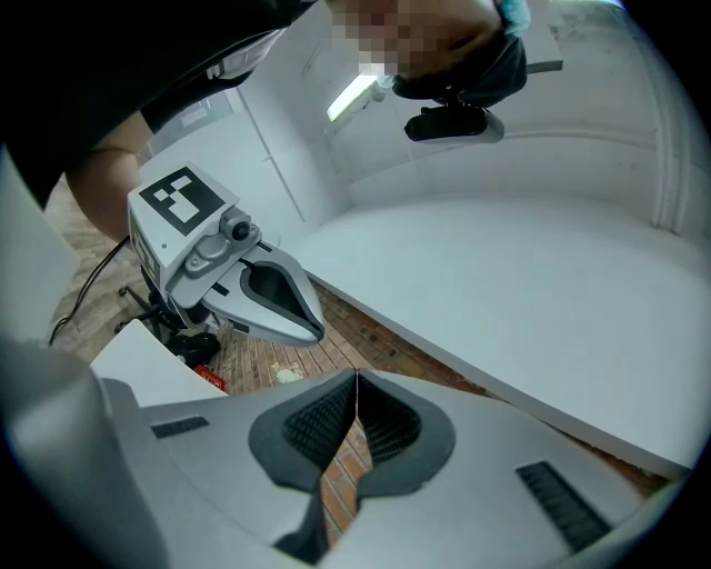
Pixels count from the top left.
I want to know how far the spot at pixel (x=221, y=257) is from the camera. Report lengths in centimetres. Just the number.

11.4

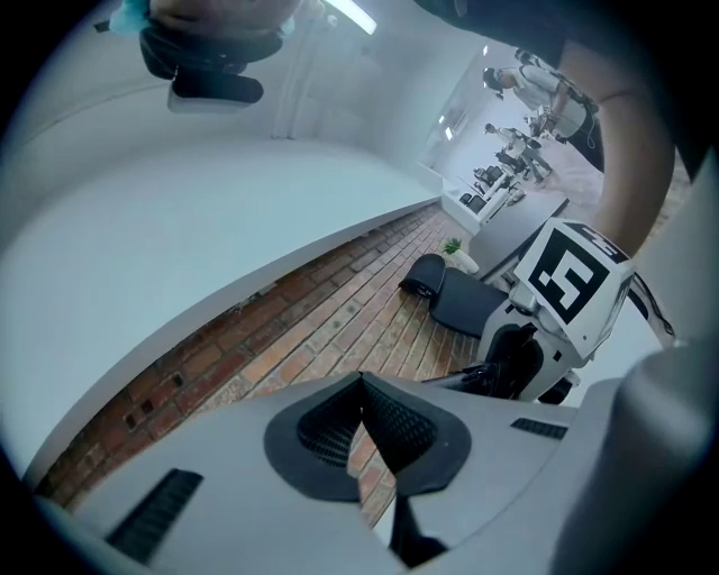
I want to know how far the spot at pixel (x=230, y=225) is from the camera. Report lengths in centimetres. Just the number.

43.4

